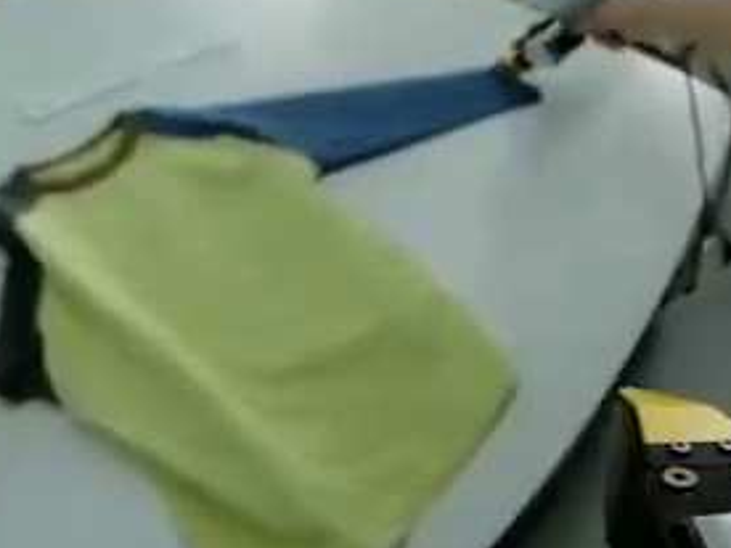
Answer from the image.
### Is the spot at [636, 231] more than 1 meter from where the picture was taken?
no

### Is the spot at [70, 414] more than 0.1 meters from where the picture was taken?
yes

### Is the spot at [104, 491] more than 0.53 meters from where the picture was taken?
no

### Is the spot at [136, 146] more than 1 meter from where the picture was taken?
no

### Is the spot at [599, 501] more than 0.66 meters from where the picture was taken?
no

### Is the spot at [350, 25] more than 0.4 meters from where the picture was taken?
yes

